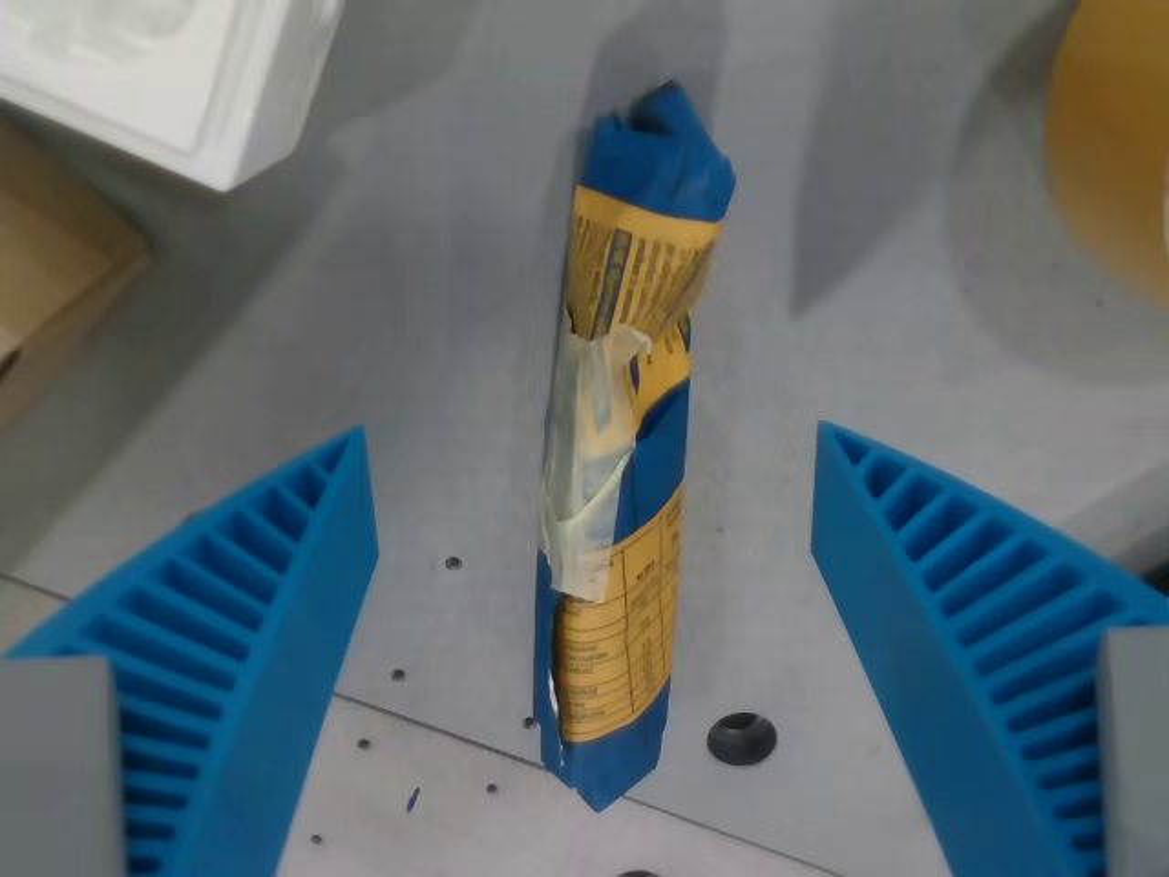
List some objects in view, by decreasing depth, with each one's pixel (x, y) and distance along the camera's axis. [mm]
brown cardboard box: [66, 256], 196 mm
yellow tape roll: [1107, 125], 195 mm
blue and yellow wrapper: [654, 192], 190 mm
white plastic tray: [210, 92], 171 mm

